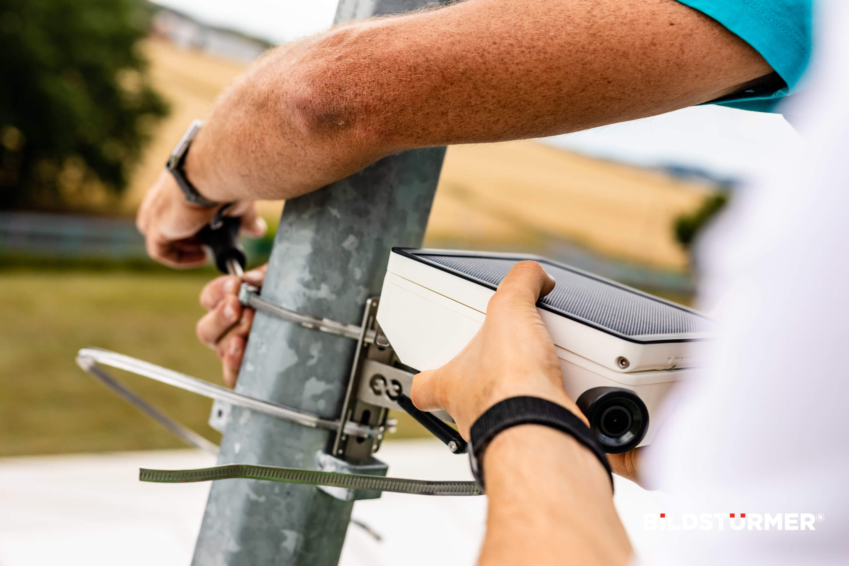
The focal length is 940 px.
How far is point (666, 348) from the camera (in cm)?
57.4
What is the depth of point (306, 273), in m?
0.72
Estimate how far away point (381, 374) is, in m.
0.72
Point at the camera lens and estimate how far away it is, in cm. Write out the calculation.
Position in the image: (615, 417)
Opposite edges: (587, 389), (639, 442)
Size in pixels = sqrt((639 - 587)**2 + (442 - 389)**2) = 74 px
Physical size ~ 4.5 cm
Depth = focal length * physical size / size in pixels = 940 * 4.5 / 74 = 57.2 cm
